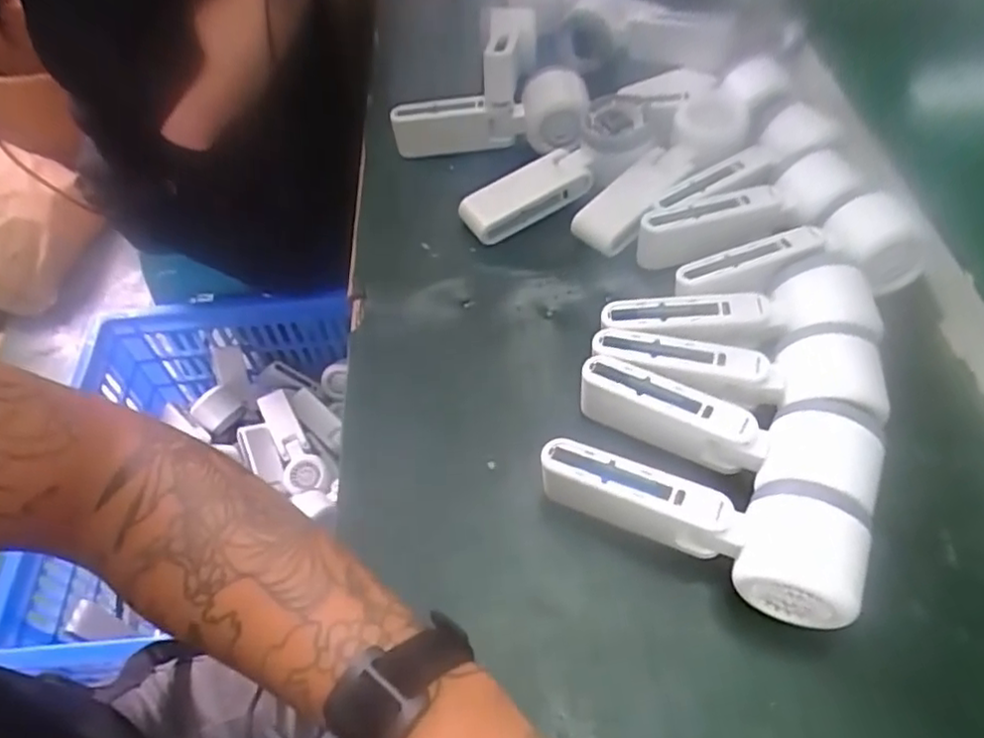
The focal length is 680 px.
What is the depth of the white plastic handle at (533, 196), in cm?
51.4
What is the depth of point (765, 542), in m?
0.330
